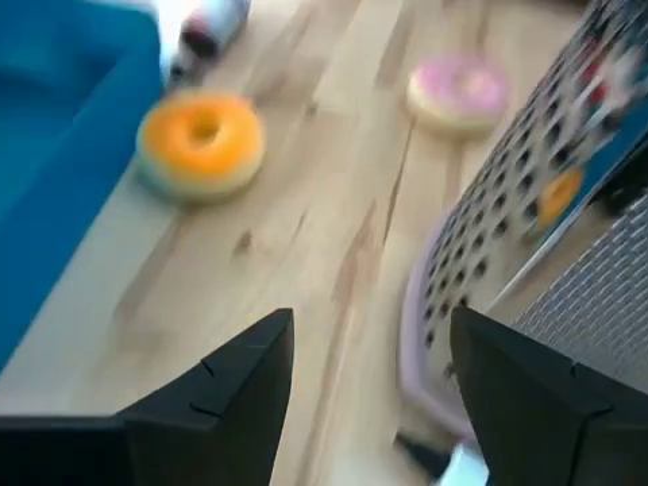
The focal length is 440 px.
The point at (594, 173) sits 112 mm from the camera.
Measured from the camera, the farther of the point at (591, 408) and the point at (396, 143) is the point at (396, 143).
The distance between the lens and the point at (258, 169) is 307 mm.
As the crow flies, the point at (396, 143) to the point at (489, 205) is 180 mm.
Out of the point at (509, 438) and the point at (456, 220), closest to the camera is the point at (509, 438).
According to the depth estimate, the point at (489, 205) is 173 mm from the camera.
